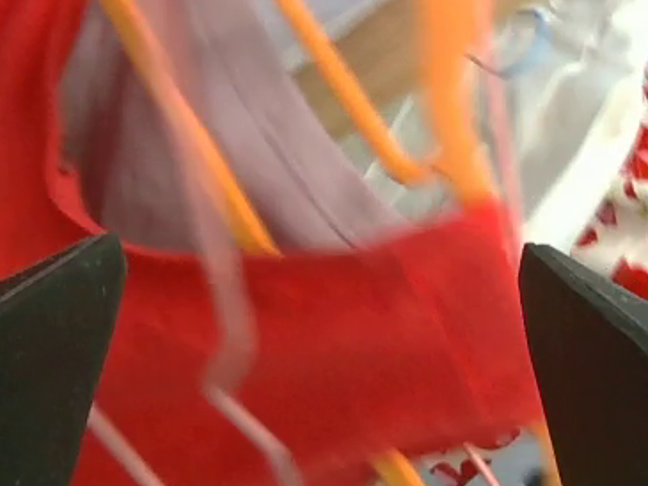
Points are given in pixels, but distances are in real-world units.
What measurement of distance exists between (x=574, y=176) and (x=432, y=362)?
0.816ft

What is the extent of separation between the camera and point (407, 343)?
0.231 m

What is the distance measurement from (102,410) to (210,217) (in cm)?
9.7

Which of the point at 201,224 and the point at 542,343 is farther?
the point at 201,224

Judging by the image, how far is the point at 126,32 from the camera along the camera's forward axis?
10.94 inches

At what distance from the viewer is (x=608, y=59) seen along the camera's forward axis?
478mm

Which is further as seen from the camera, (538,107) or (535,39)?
(535,39)

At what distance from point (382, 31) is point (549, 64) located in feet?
0.636

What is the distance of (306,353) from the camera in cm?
24.7

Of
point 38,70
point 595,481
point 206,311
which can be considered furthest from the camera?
point 38,70

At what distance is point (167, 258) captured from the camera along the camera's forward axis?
0.886 ft

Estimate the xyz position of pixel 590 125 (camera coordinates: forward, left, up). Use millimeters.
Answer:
(443, -174, 77)

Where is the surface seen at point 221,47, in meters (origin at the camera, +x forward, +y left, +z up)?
(0.329, 0.049, 0.095)

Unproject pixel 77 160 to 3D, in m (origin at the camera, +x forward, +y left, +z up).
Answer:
(0.294, 0.104, 0.035)

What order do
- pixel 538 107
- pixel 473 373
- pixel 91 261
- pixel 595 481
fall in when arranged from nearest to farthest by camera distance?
pixel 595 481 < pixel 91 261 < pixel 473 373 < pixel 538 107

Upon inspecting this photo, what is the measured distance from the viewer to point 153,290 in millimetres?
275

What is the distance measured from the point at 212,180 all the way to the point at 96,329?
0.440ft

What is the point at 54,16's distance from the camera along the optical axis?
11.43 inches

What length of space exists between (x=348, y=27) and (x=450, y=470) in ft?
1.069

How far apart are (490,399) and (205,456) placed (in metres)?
0.117

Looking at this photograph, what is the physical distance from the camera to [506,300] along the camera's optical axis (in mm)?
217

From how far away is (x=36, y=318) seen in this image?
0.112 metres
